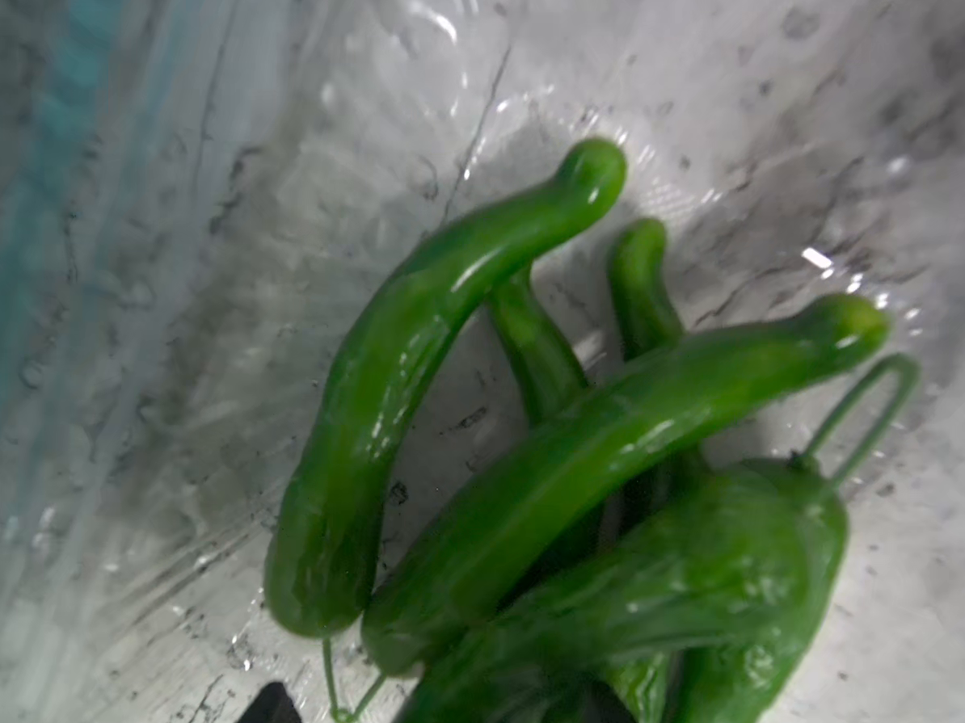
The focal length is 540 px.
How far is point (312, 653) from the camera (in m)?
0.12
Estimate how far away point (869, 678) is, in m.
0.11
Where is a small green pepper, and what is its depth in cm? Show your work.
Position in the image: (322, 559)
Endpoints: (269, 609), (528, 191)
Apparent span = sqrt((528 - 269)**2 + (609 - 191)**2) = 492 px
True span ~ 8.3 cm
Depth = focal length * true span / apparent span = 540 * 8.3 / 492 = 9.1 cm
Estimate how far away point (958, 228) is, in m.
0.09
